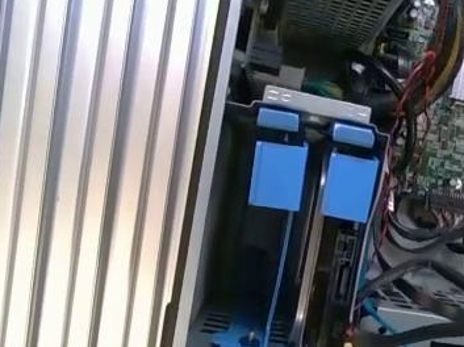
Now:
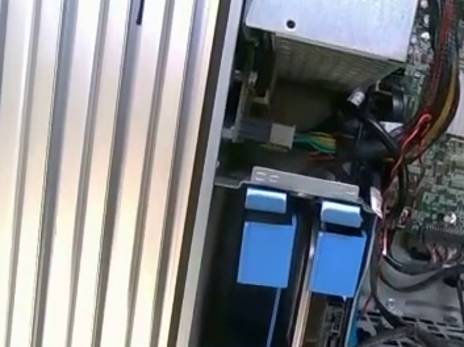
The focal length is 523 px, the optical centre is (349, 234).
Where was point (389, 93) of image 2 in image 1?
[394, 57]
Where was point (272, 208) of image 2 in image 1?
[285, 126]
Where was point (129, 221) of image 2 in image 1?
[133, 187]
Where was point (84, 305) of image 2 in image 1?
[86, 274]
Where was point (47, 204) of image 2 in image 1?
[51, 169]
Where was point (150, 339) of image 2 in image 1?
[152, 310]
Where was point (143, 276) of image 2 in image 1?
[147, 244]
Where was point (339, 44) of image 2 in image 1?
out of view
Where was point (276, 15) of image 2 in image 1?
out of view
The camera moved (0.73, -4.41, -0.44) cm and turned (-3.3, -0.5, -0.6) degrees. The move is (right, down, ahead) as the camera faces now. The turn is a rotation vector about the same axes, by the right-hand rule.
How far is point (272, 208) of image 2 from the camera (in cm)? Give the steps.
Same point in image 1: (285, 126)
Lens distortion: small
Without the rotation = (285, 126) rotated by (3.3, 0.5, 0.6) degrees = (290, 94)
Parallax in y = 94 - 208 = -114 px
Pixels from centre = 94 - 234 = -140 px
Depth = (focal length · move down - pixels from centre · move ahead) / parallax = (523 · (-4.41) - (-140) · (-0.44)) / (-114) = (-2306.43 - 61.6) / (-114) = -2368.03 / (-114) = 20.8 cm
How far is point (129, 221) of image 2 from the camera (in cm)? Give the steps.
Same point in image 1: (133, 187)
Lens distortion: small
Without the rotation = (133, 187) rotated by (3.3, 0.5, 0.6) degrees = (138, 154)
Parallax in y = 154 - 221 = -67 px
Pixels from centre = 154 - 234 = -80 px
Depth = (focal length · move down - pixels from centre · move ahead) / parallax = (523 · (-4.41) - (-80) · (-0.44)) / (-67) = (-2306.43 - 35.2) / (-67) = -2341.63 / (-67) = 34.9 cm
